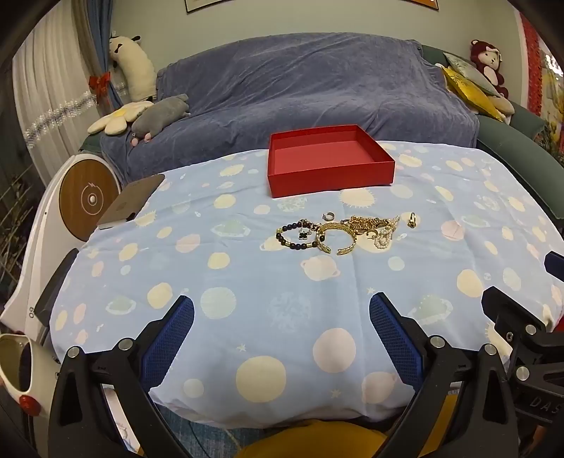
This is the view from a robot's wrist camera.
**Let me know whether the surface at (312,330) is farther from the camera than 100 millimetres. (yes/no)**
Yes

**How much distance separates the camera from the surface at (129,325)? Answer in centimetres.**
24.6 centimetres from the camera.

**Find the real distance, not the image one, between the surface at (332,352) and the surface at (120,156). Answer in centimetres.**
Close to 142.1 centimetres.

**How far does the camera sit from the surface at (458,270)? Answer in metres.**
Depth: 0.234 metres.

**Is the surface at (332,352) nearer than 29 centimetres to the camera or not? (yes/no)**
Yes

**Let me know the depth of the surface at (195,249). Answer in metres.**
Estimated at 0.340 metres.

